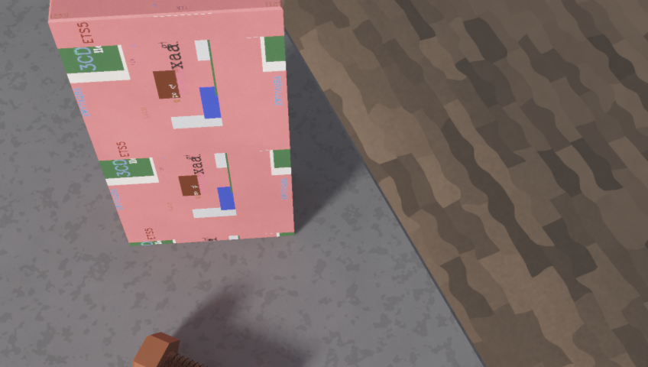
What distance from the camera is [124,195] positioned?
0.464 meters

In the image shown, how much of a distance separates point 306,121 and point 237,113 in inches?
5.45

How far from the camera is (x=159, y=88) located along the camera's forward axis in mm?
394

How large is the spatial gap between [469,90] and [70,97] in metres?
0.998

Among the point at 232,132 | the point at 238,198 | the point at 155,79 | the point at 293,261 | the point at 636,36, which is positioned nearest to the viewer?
the point at 155,79

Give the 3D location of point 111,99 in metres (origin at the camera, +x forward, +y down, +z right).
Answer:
(0.398, -0.034, -0.086)

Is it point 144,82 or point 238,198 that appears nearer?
point 144,82

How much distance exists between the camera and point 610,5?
1.567 meters

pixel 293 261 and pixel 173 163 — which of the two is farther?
pixel 293 261

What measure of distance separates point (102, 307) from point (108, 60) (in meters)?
0.161

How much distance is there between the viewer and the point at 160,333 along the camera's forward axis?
18.40 inches

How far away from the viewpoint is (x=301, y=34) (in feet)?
5.039

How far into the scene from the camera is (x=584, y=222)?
1.368m

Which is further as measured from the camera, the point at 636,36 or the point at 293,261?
the point at 636,36

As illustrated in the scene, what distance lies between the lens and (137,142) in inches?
16.78

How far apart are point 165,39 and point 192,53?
13 millimetres

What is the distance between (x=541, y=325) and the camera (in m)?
1.290

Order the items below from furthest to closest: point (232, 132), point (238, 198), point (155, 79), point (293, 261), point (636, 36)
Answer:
point (636, 36) → point (293, 261) → point (238, 198) → point (232, 132) → point (155, 79)

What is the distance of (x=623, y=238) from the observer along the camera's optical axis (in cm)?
135.6

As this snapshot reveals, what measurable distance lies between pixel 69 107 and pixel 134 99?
16.8 cm

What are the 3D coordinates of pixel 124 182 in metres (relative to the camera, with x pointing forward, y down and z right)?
(0.454, -0.001, -0.092)

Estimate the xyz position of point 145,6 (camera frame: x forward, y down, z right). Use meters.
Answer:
(0.358, -0.064, -0.065)

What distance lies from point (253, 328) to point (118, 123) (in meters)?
0.132
